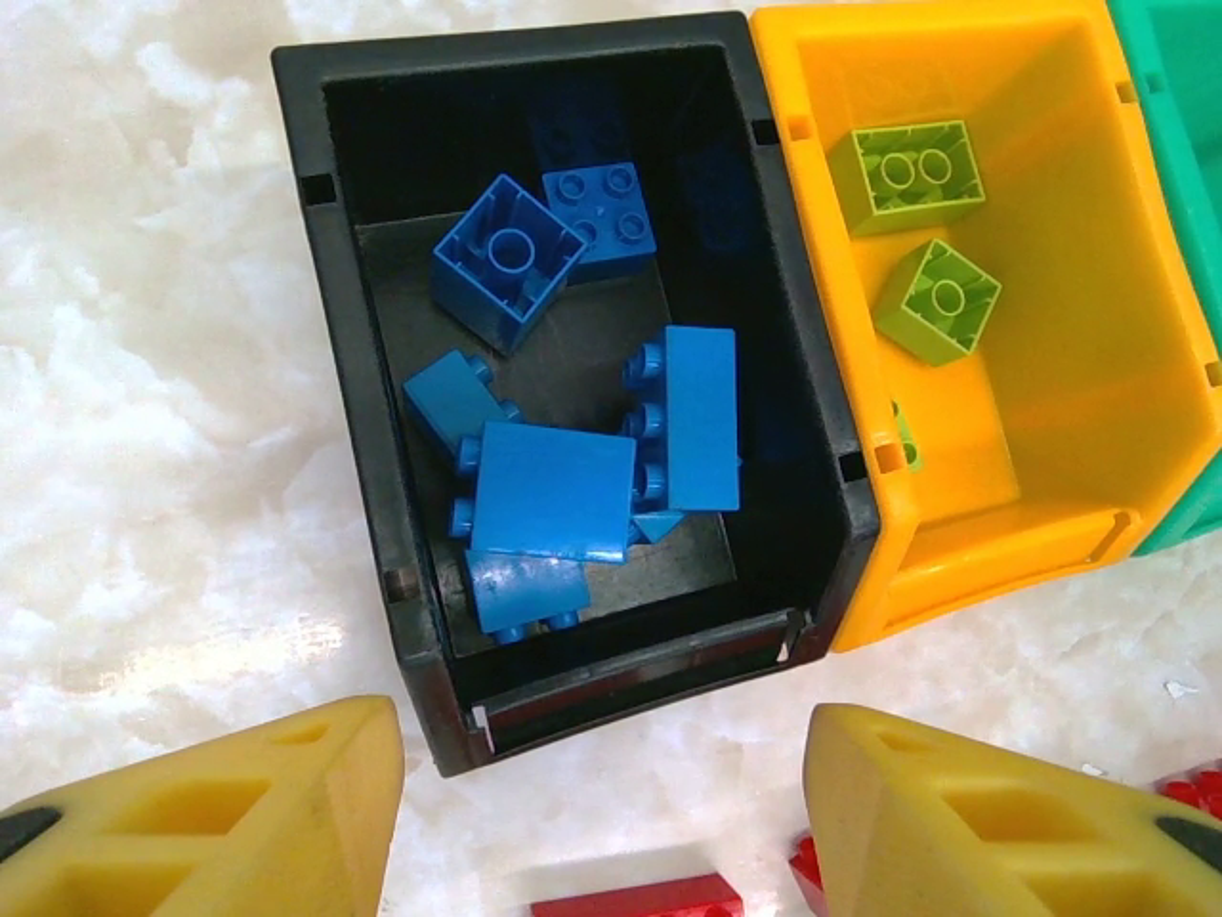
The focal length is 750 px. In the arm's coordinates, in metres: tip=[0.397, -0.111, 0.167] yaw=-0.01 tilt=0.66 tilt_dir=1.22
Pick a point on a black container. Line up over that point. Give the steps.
Black container: pixel (342, 325)
Where the gripper would land: (488, 650)
Offset right in the image ≈ -0.042 m
Offset up in the image ≈ 0.076 m
Image right, in the arm's axes = (cos(yaw), sin(yaw)) = (cos(-0.01), sin(-0.01)) = (1.000, -0.010)
Image up, in the arm's axes = (-sin(yaw), cos(yaw)) = (0.010, 1.000)
Move = offset right × image right + offset up × image up = -0.042 × (1.000, -0.010) + 0.076 × (0.010, 1.000) = (-0.041, 0.076) m
New position = tip + move = (0.397, -0.111) + (-0.041, 0.076) = (0.356, -0.035) m
Distance to move = √((-0.041)² + 0.076²) = 0.086 m
Lined up already (within 0.02 m)? 0.086 ≥ 0.02, so no
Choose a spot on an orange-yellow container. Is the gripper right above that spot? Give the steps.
Orange-yellow container: pixel (1127, 363)
Where the gripper would land: (488, 650)
Offset right in the image ≈ 0.192 m
Offset up in the image ≈ 0.089 m
Image right, in the arm's axes = (cos(yaw), sin(yaw)) = (cos(-0.01), sin(-0.01)) = (1.000, -0.010)
Image up, in the arm's axes = (-sin(yaw), cos(yaw)) = (0.010, 1.000)
Move = offset right × image right + offset up × image up = 0.192 × (1.000, -0.010) + 0.089 × (0.010, 1.000) = (0.193, 0.087) m
New position = tip + move = (0.397, -0.111) + (0.193, 0.087) = (0.590, -0.024) m
Distance to move = √(0.193² + 0.087²) = 0.212 m
Lined up (within 0.02 m)? 0.212 ≥ 0.02, so no
